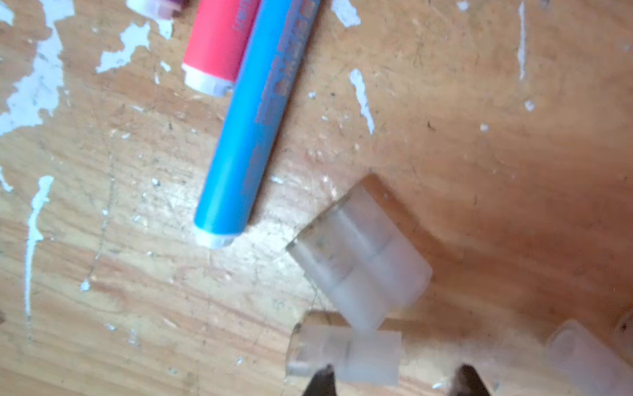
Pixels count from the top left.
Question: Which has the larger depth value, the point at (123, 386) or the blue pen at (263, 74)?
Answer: The point at (123, 386) is farther.

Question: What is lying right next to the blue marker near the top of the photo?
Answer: A pinkish-red marker is lying next to the blue one.

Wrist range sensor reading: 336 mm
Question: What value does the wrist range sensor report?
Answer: The wrist range sensor reports 336 mm.

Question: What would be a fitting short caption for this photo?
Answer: Markers and translucent cylinders on a worn wooden table

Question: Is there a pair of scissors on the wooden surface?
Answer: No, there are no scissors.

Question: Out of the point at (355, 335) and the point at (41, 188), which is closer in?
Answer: The point at (355, 335) is nearer.

